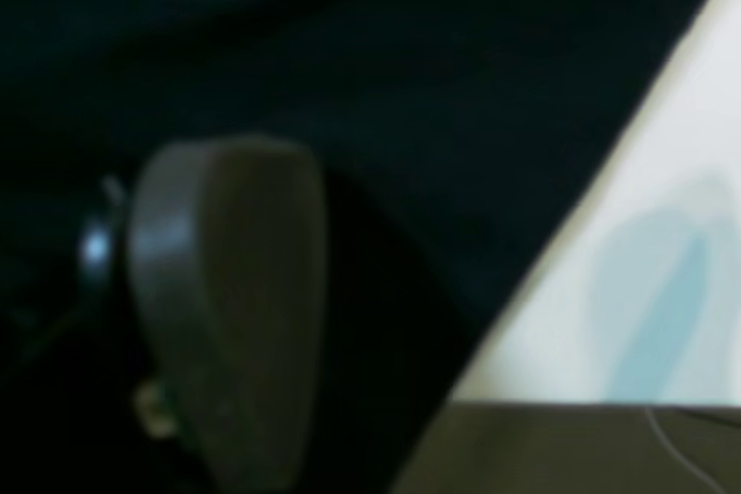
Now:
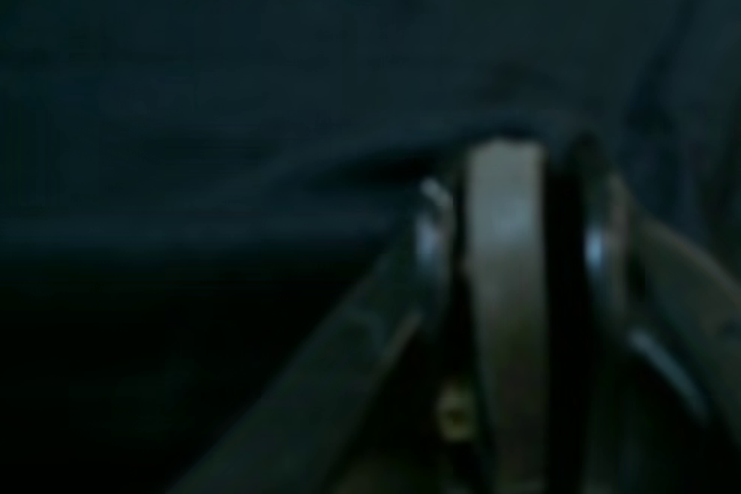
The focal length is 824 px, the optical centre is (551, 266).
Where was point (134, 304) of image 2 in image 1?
out of view
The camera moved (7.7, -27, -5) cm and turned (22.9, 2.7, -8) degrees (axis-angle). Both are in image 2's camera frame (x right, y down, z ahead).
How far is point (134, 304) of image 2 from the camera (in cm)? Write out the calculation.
In image 1: out of view, so can't triangulate
Depth by eye ≈ 18.0 cm
